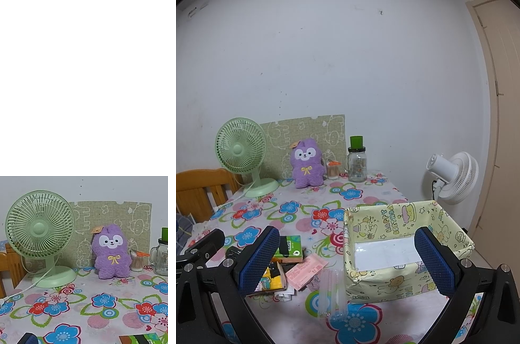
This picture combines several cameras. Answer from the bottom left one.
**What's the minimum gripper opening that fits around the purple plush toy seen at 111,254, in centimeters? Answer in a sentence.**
Side to side, the width of the purple plush toy seen at 111,254 is about 13.1 cm.

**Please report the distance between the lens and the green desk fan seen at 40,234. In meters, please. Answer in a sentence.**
The green desk fan seen at 40,234 appears at a camera distance of 0.456 m.

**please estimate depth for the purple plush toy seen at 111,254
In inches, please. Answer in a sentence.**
The purple plush toy seen at 111,254 has a depth from the camera of 24.5 in.

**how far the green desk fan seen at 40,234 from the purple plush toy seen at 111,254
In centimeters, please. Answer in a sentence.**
Taking depth into account, the green desk fan seen at 40,234 and the purple plush toy seen at 111,254 are 26.5 cm apart.

